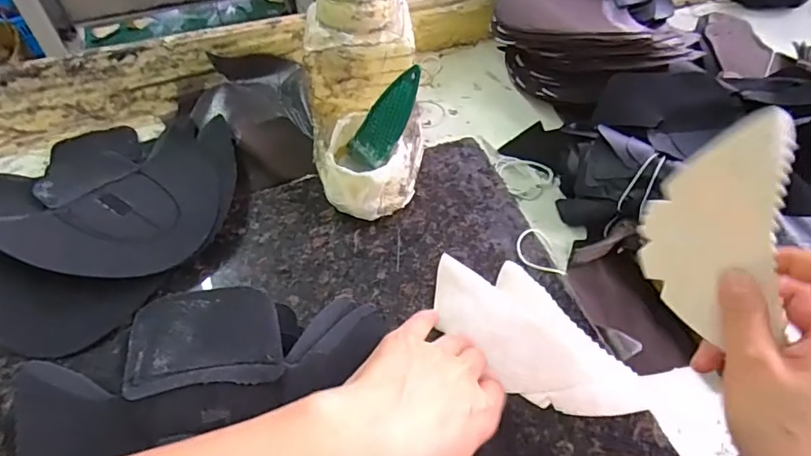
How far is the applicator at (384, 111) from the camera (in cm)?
44.3
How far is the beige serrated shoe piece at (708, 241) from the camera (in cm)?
31.7
